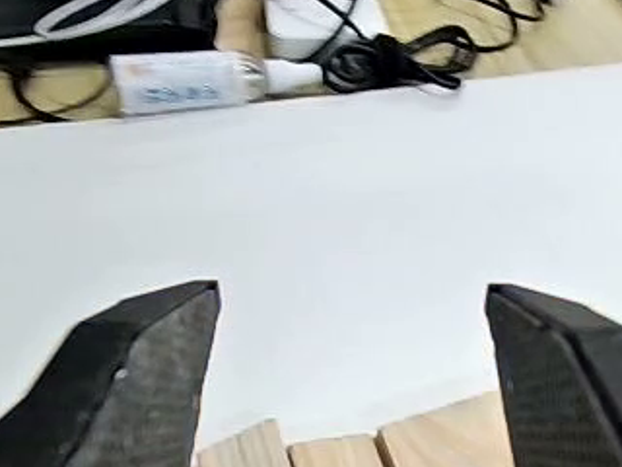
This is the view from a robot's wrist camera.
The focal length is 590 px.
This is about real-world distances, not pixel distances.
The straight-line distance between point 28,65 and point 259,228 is 22.4cm.
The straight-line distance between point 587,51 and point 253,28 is 28.2cm.
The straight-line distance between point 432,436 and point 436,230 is 14.6cm.
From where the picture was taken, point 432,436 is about 23.6cm away.
